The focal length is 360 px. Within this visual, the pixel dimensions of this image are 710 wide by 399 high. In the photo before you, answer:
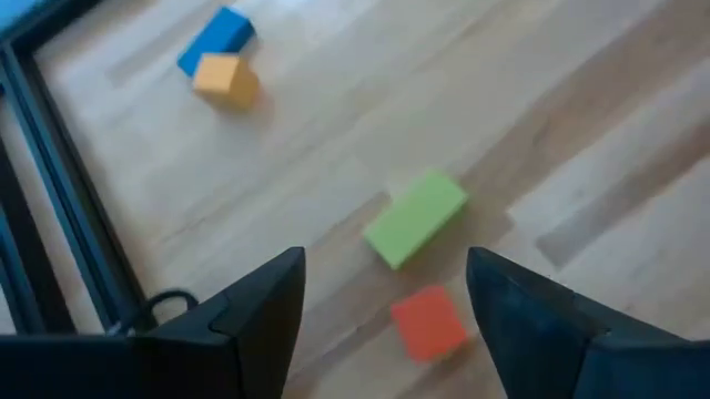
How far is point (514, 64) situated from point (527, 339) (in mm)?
214

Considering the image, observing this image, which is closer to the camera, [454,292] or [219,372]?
[219,372]

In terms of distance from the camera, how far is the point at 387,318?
0.214 meters

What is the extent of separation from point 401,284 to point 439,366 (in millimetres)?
50

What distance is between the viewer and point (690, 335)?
0.184 m

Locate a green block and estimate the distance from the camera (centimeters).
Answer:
(416, 217), 21.1 centimeters

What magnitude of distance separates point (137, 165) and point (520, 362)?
0.956 ft

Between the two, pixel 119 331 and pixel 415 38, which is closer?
pixel 119 331

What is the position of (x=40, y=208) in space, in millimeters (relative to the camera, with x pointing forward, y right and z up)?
(266, -237, -5)

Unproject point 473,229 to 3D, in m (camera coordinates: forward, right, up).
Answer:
(0.217, 0.070, -0.016)

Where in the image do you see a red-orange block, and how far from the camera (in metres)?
[429,323], 0.184 metres

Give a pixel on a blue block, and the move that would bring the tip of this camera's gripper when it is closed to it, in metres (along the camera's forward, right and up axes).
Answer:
(216,43), offset (0.162, -0.117, 0.140)

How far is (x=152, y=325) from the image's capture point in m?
0.234

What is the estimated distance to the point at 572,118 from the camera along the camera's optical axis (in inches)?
8.77

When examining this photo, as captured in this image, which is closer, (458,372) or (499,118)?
(458,372)

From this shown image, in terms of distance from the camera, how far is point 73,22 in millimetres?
328

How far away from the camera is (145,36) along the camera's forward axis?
0.307 m

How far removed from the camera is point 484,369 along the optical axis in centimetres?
19.8

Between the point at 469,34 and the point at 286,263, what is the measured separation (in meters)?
0.228

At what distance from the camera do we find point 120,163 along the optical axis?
27.8 centimetres
